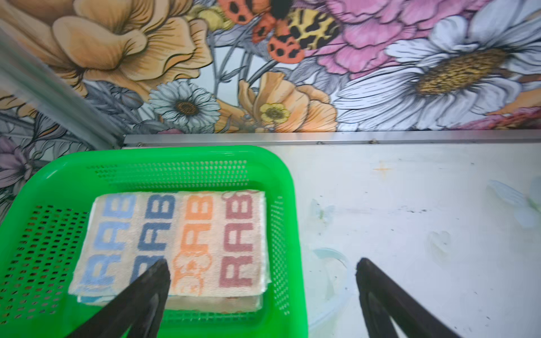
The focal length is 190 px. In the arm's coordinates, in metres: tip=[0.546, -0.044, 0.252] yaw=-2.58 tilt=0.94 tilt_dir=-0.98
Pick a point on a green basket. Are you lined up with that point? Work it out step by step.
Green basket: pixel (190, 153)
Spot straight below the gripper: (266, 269)
Error right in the picture ~ -0.108 m
Error up in the picture ~ 0.141 m
Picture right, in the arm's axes = (cos(yaw), sin(yaw)) = (cos(-2.58), sin(-2.58)) = (-0.846, -0.533)
Picture up, in the arm's axes = (-sin(yaw), cos(yaw)) = (0.533, -0.846)
Move = error right * picture right + error up * picture up = -0.108 * (-0.846, -0.533) + 0.141 * (0.533, -0.846) = (0.167, -0.062) m
Target = tip + move = (0.546, -0.044) + (0.167, -0.062) = (0.713, -0.106) m
Length of the move = sqrt(0.167**2 + (-0.062)**2) = 0.178 m
Lined up (within 0.02 m)? 0.178 >= 0.02, so no
